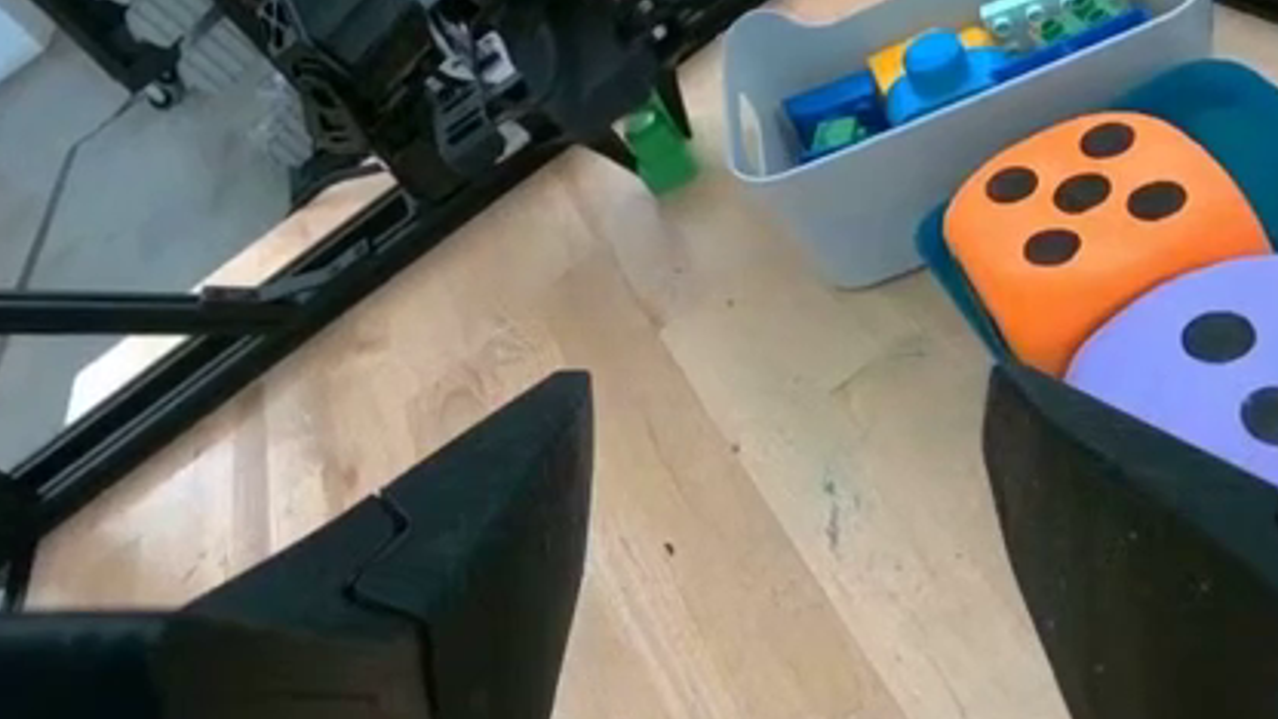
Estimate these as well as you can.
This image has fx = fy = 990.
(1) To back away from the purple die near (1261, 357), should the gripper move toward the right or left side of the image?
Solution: Left
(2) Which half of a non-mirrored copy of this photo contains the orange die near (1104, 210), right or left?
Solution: Right
